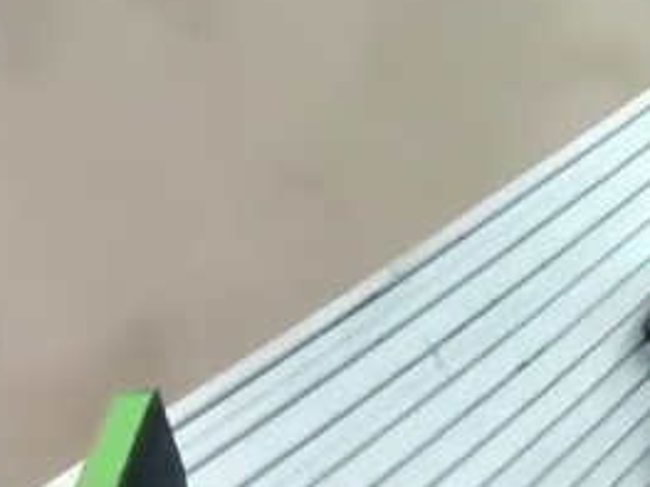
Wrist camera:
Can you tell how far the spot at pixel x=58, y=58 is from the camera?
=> 43.6 cm
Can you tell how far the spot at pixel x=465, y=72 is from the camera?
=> 54.6 cm
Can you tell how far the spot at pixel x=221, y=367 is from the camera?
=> 46.9 cm
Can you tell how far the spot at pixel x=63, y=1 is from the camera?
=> 43.8 cm
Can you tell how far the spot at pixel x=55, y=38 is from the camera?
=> 43.6 cm
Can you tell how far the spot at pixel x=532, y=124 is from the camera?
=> 56.8 cm
